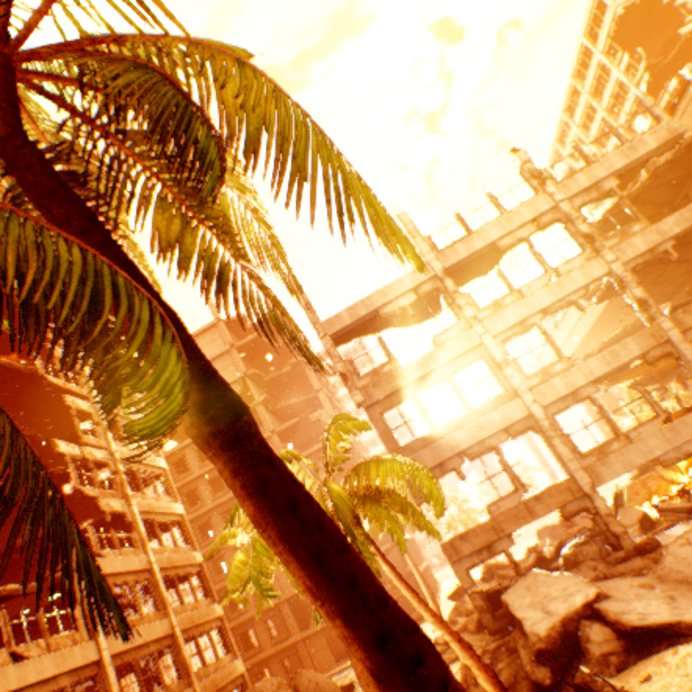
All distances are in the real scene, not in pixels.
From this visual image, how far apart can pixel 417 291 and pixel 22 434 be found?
17.3 meters

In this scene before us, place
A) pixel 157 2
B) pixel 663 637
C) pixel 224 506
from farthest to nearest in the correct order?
pixel 224 506 > pixel 663 637 > pixel 157 2

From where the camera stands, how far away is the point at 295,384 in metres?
51.8

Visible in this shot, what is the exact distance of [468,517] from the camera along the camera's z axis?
45542 millimetres

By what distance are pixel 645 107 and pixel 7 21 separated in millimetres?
22026

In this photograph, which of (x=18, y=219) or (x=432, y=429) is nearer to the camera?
(x=18, y=219)

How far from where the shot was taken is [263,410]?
1704 inches

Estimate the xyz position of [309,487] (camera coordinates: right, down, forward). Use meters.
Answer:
(-0.96, 3.66, 12.41)

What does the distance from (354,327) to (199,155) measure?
16447 mm

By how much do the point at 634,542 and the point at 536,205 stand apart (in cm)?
1214

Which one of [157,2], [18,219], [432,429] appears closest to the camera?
[18,219]

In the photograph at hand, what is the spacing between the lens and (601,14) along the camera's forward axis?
189ft

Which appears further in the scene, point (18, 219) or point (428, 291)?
point (428, 291)

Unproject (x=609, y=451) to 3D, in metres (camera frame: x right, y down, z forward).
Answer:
(8.44, 3.49, 16.17)

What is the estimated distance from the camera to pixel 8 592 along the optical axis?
1437 centimetres

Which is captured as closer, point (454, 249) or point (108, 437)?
point (454, 249)

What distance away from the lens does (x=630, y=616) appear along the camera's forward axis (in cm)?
1122

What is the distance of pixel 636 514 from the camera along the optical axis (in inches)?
770

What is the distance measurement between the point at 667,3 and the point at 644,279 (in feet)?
165

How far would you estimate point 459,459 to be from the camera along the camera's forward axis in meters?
16.9

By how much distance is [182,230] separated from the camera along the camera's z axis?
6294 mm

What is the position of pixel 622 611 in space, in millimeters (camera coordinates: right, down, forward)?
(6538, 6337, 11522)

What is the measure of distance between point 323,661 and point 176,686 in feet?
65.1
